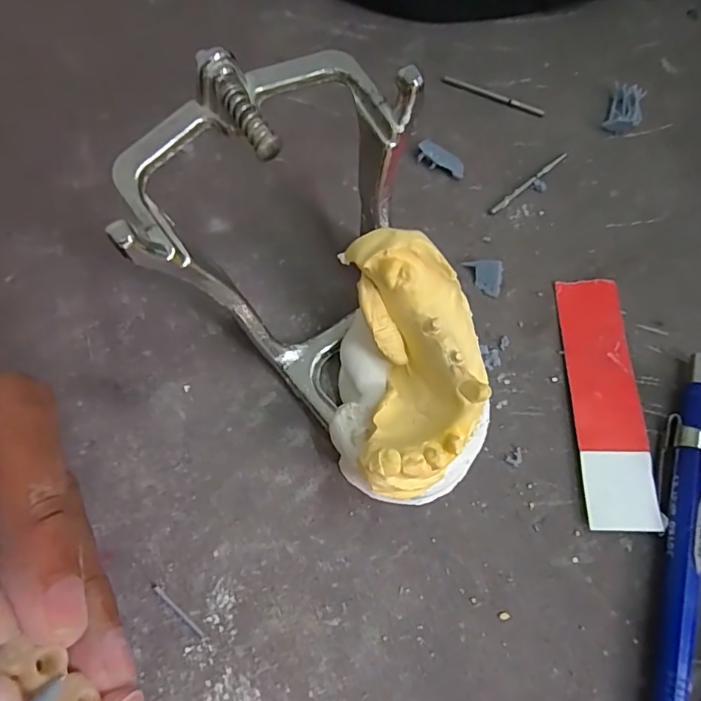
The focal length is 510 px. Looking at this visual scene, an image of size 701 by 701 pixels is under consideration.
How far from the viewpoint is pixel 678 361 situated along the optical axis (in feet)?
0.57

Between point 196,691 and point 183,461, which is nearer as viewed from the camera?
point 196,691

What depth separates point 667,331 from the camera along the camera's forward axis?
7.01 inches

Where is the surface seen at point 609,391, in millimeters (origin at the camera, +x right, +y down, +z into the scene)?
(84, 13, 167)

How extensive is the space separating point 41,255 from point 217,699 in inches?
6.26

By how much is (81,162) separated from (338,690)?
205mm

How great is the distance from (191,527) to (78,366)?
68 mm

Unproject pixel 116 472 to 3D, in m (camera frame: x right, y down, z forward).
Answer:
(-0.073, 0.038, 0.161)

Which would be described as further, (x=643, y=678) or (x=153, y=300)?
(x=153, y=300)

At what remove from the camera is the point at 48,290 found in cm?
18.5

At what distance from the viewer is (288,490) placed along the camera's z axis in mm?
159

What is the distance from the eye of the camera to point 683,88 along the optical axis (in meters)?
0.22

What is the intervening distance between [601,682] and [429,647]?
4.7 centimetres

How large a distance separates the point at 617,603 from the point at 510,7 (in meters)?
0.24

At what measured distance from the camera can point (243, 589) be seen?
0.15m

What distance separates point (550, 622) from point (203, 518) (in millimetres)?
106

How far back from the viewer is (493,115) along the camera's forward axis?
0.694 feet

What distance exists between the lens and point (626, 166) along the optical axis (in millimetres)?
204

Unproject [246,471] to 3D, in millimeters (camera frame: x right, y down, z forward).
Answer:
(-33, 38, 161)

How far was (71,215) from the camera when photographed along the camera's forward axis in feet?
0.64
